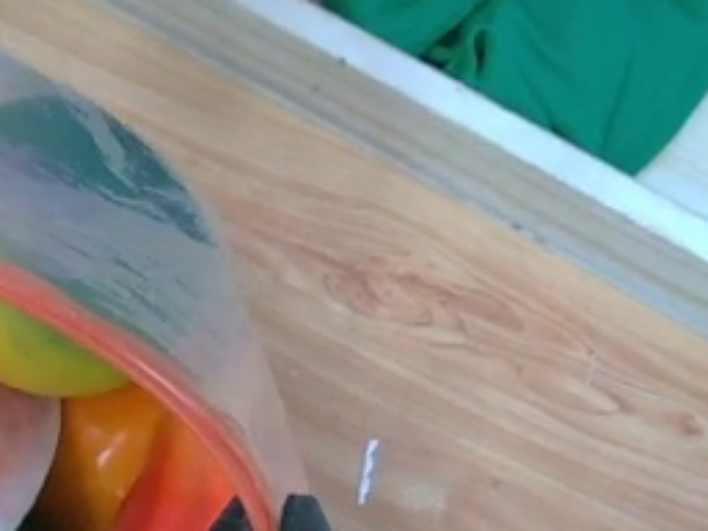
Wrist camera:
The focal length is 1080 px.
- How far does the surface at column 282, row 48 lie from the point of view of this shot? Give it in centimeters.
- About 42.2 cm.
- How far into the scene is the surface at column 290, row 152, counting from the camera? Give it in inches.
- The camera is 17.7 in from the surface at column 290, row 152.
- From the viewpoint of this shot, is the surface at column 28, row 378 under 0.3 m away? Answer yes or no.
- yes
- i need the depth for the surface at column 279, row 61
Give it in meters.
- The surface at column 279, row 61 sits about 0.431 m away.
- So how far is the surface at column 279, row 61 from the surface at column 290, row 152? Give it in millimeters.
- It's about 39 mm.
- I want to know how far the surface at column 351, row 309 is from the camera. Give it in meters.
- It's roughly 0.431 m from the lens.
